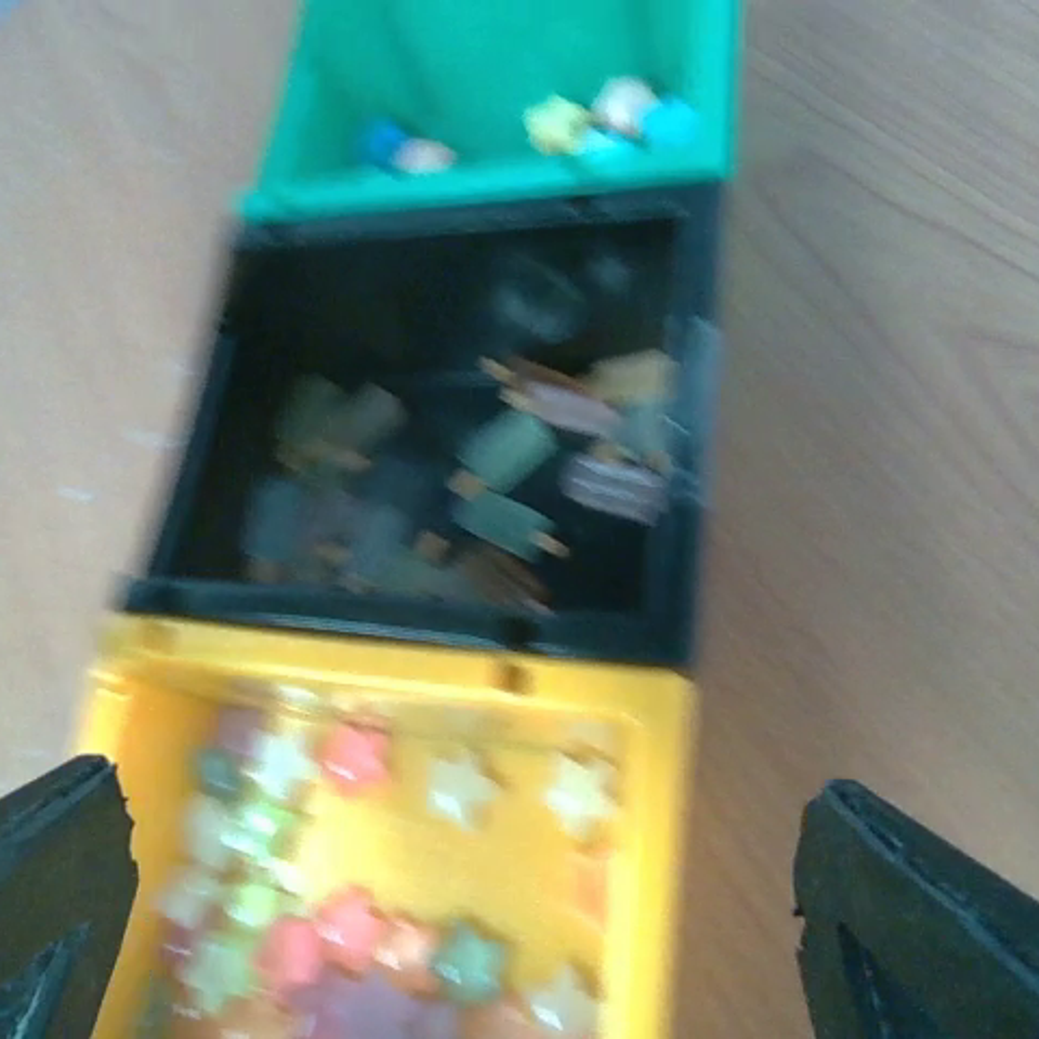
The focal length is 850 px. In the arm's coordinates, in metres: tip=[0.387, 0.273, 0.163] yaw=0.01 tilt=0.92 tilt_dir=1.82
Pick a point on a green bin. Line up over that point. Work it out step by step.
Green bin: at (453, 70)
Where the gripper would land: (593, 857)
Gap right in the image ≈ -0.044 m
Gap up in the image ≈ 0.278 m
Image right, in the arm's axes = (cos(yaw), sin(yaw)) = (cos(0.01), sin(0.01)) = (1.000, 0.010)
Image up, in the arm's axes = (-sin(yaw), cos(yaw)) = (-0.010, 1.000)
Move = gap right · image right + gap up · image up = -0.044 · (1.000, 0.010) + 0.278 · (-0.010, 1.000) = (-0.047, 0.278) m
New position = tip + move = (0.387, 0.273) + (-0.047, 0.278) = (0.340, 0.551) m
Length of the move = √((-0.047)² + 0.278²) = 0.282 m
Lined up to begin with (within 0.02 m)? 0.282 ≥ 0.02, so no
